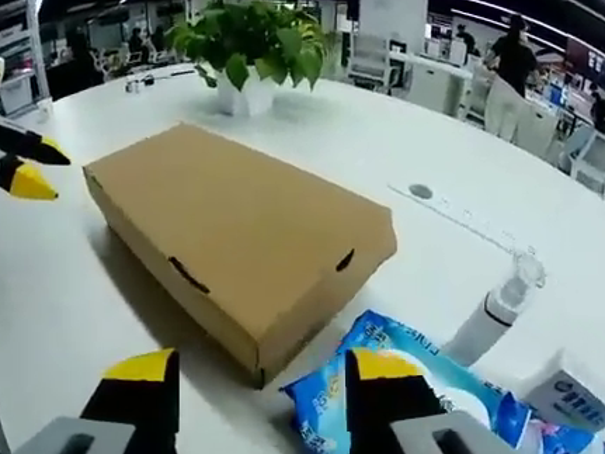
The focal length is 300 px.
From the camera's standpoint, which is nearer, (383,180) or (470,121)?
(383,180)

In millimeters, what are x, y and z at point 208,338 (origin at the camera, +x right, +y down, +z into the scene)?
(-78, 95, 231)

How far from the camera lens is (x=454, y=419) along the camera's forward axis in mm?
58

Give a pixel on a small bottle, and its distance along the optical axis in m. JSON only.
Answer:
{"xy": [497, 308], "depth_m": 0.165}

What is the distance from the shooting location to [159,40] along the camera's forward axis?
4.556 metres

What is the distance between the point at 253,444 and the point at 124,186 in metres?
0.247

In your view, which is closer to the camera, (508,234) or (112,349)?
(112,349)

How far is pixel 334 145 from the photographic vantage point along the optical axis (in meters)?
0.555

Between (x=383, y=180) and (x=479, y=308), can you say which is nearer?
(x=479, y=308)

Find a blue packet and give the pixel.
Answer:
(444,394)

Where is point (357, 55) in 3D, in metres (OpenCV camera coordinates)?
(0.672, -1.901, 2.887)

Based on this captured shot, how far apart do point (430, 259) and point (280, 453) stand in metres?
0.260

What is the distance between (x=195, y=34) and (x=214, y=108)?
220 mm

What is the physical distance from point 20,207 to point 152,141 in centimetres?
32.4

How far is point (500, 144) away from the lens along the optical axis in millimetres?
706

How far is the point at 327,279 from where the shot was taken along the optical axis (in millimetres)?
179

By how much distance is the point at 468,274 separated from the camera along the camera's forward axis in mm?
311

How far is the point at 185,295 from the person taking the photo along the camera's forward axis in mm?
181

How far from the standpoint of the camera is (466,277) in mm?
307
